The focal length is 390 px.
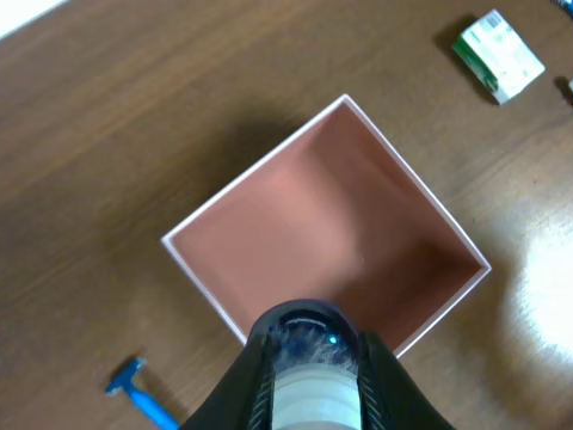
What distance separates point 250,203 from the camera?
407mm

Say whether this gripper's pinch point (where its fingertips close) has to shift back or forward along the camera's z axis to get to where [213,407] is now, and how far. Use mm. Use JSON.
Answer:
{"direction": "back", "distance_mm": 33}

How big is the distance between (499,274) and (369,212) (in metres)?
0.156

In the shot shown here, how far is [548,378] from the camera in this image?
385mm

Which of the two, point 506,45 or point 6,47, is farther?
point 6,47

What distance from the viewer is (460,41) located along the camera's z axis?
402 millimetres

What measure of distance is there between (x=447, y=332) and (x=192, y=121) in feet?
1.138

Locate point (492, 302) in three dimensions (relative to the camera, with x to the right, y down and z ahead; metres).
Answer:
(0.219, 0.094, 0.394)

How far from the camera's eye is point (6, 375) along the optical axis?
0.393m

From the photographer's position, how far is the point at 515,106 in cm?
41.5

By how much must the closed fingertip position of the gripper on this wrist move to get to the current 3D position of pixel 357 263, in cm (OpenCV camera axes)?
(6.7, 1.6, 30.4)

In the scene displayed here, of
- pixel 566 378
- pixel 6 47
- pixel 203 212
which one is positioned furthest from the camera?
pixel 6 47

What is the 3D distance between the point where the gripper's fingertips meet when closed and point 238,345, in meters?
0.318

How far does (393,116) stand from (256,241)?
0.201 metres

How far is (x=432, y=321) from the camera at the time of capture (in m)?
0.306

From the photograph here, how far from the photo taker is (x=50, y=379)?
39.2 centimetres

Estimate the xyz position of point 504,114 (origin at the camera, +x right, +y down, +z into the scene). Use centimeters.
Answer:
(24.5, -11.4, 41.4)

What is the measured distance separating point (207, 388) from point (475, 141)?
0.383 metres

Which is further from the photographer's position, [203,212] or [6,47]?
[6,47]

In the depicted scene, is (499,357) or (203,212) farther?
(499,357)

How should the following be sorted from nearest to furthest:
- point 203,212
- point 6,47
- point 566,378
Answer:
point 203,212
point 566,378
point 6,47

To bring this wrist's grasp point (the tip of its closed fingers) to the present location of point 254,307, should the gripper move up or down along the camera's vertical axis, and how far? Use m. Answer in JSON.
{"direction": "down", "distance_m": 0.060}

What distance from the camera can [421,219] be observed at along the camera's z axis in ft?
1.211

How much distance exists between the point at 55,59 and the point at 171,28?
123mm

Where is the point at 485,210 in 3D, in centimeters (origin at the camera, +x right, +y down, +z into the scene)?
(21.6, -0.4, 40.3)

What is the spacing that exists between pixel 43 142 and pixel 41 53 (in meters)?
0.096

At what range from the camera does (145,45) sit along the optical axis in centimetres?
42.6
